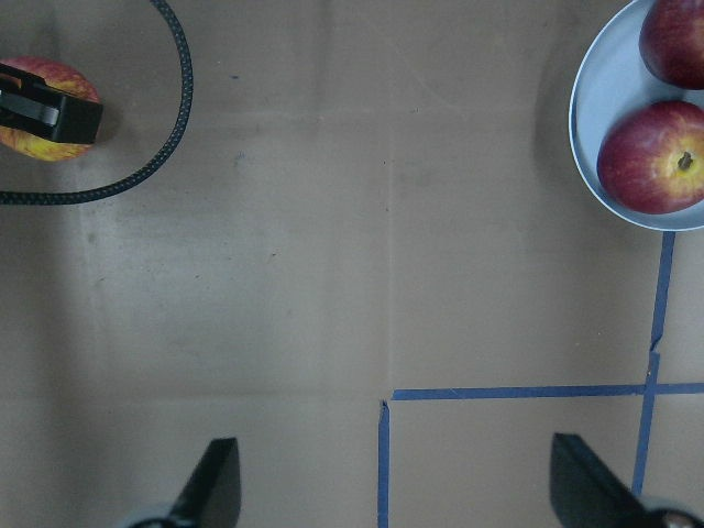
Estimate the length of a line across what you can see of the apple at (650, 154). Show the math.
True size ≈ 7.5 cm
Opposite edges: (650, 105), (650, 212)
Size in pixels = 212 - 105 = 107 px
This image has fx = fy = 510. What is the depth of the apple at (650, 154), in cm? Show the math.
Depth = focal length * true size / size in pixels = 510 * 7.5 / 107 = 35.7 cm
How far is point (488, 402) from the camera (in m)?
0.451
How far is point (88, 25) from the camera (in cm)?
38.1
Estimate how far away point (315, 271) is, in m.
0.424
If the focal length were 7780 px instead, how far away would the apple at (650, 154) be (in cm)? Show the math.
Depth = focal length * true size / size in pixels = 7780 * 7.5 / 107 = 545.3 cm
